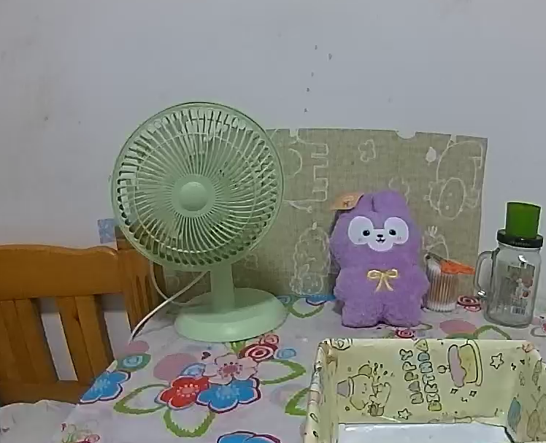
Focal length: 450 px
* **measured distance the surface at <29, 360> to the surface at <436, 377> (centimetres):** 85.9
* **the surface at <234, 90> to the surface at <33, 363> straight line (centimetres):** 68.8
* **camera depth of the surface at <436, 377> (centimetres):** 36.1
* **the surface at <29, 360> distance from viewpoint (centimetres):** 85.5
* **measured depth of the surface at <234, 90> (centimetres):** 73.6
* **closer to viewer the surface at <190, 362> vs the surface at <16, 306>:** surface at <190, 362>
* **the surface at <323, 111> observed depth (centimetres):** 72.5
